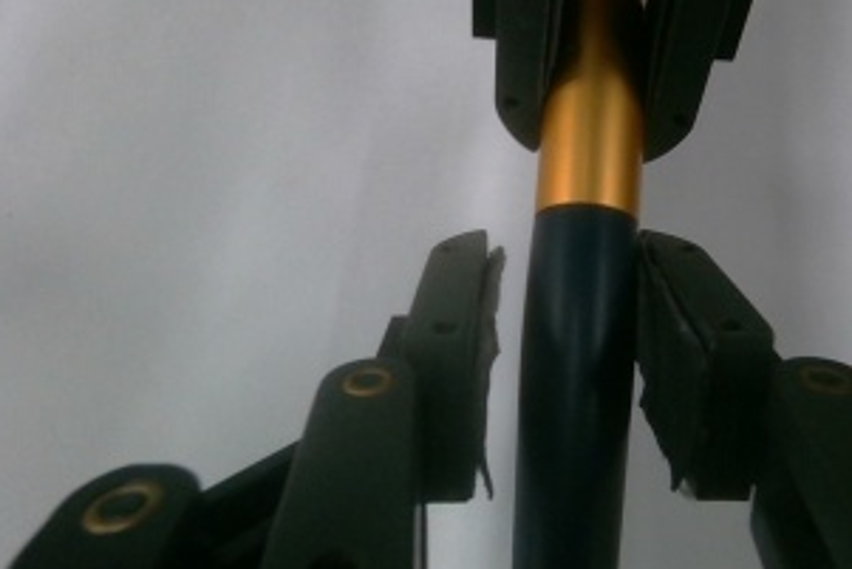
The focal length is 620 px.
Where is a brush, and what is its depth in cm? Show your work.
Position in the image: (576, 346)
Edges: (534, 240), (636, 246)
Span in pixels = √((636 - 534)² + (246 - 240)²) = 102 px
Physical span ≈ 1.4 cm
Depth = focal length × physical span / span in pixels = 620 × 1.4 / 102 = 8.5 cm
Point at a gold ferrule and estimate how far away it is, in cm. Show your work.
Position in the image: (593, 123)
Edges: (551, 86), (638, 93)
Span in pixels = √((638 - 551)² + (93 - 86)²) = 87 px
Physical span ≈ 1.5 cm
Depth = focal length × physical span / span in pixels = 620 × 1.5 / 87 = 10.7 cm
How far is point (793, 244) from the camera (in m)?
0.173
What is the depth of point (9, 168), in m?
0.169
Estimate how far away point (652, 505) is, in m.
0.148
